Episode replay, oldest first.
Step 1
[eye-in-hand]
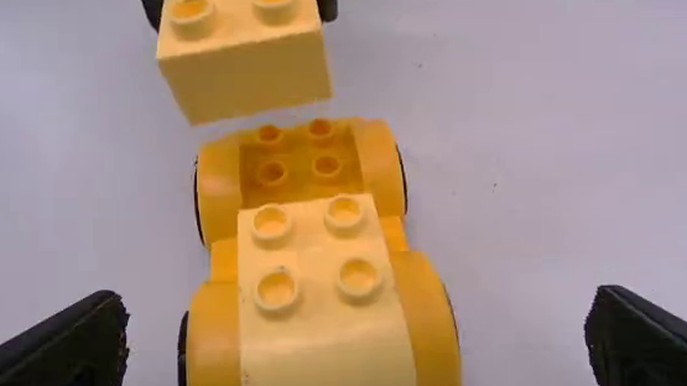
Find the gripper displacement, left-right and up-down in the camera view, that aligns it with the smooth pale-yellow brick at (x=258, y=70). Left by 2.0 centimeters, up by 4.3 centimeters.
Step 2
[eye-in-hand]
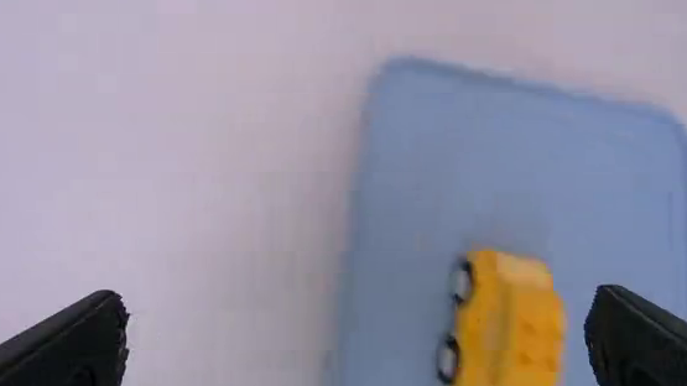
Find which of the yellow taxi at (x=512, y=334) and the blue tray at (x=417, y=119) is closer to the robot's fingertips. The yellow taxi.
